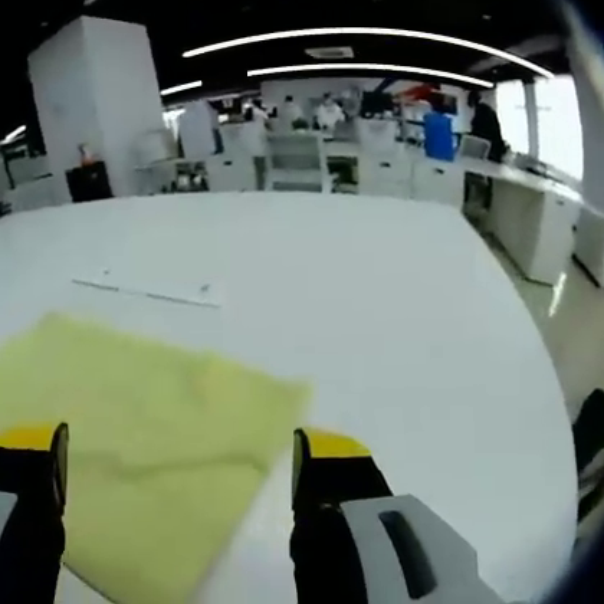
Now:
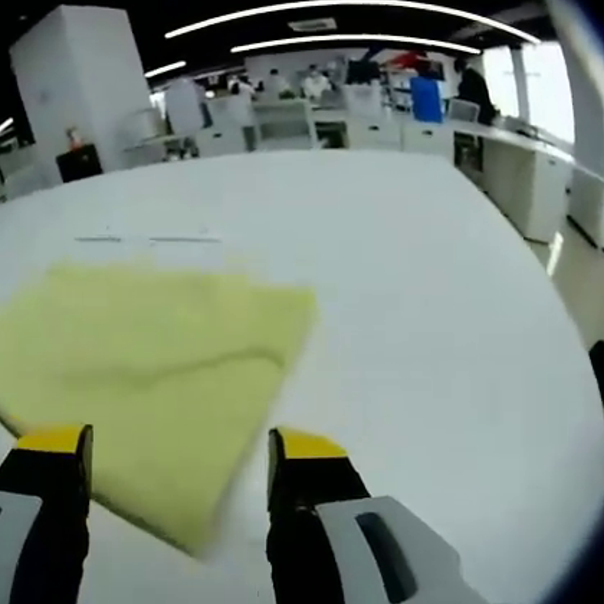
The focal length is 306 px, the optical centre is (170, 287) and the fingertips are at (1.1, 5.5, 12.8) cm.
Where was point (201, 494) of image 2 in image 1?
[170, 590]
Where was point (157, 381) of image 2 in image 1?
[140, 478]
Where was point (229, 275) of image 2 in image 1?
[222, 354]
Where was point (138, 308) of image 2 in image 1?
[128, 384]
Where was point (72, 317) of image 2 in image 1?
[62, 382]
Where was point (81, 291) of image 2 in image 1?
[73, 350]
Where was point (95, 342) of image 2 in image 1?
[83, 418]
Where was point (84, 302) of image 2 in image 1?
[75, 366]
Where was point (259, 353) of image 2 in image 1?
[242, 457]
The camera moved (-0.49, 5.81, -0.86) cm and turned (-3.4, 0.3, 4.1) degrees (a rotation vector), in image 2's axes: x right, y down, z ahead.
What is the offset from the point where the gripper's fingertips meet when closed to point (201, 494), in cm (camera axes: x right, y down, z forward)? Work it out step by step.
In image 1: (170, 590)
Lens distortion: too large to triangulate
Depth by eye ≈ 12.7 cm
Right of the camera ≈ 1.5 cm
Down from the camera ≈ 10.3 cm
From the fingertips = (right, down, depth) - fingertips = (1.5, 10.3, 12.7) - (1.1, 5.5, 12.8) = (0.4, 4.8, -0.1) cm
Would closing now pinch that exact spot? no
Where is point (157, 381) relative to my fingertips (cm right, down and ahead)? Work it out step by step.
In image 1: (140, 478)
Lens distortion: too large to triangulate
Depth by eye ≈ 20.1 cm
Right of the camera ≈ -0.9 cm
Down from the camera ≈ 6.4 cm
From the fingertips = (right, down, depth) - fingertips = (-0.9, 6.4, 20.1) - (1.1, 5.5, 12.8) = (-2.0, 0.9, 7.3) cm
Would closing now pinch that exact spot? no
